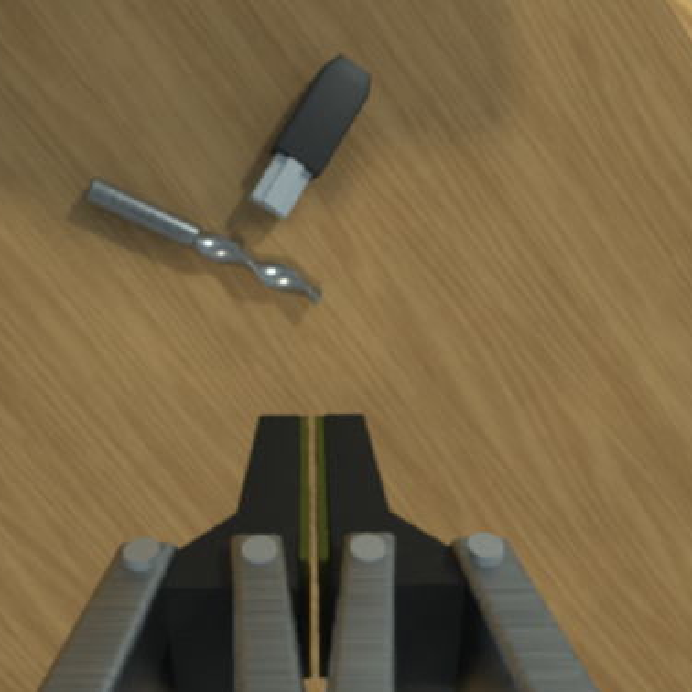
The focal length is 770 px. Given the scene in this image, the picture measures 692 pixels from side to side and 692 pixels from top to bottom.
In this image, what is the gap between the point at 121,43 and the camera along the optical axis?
21.1 cm

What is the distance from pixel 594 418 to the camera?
260 mm

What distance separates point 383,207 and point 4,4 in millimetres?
122

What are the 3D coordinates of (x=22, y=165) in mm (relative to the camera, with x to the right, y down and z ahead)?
(-90, -50, 208)

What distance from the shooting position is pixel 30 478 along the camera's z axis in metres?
0.216

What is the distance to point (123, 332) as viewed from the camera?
21.9cm

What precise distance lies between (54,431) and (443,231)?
130 millimetres

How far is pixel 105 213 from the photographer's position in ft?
0.704

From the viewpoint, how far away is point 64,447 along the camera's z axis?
217 mm

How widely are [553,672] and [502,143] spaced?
0.188 m

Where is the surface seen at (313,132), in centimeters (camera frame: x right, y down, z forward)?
(-0.9, -6.1, 21.6)

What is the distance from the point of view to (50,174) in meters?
0.210

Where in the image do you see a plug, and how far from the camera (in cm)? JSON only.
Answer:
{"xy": [312, 134], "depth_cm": 21.6}

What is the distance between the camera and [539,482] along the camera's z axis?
0.843 ft

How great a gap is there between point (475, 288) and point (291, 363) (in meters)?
0.063
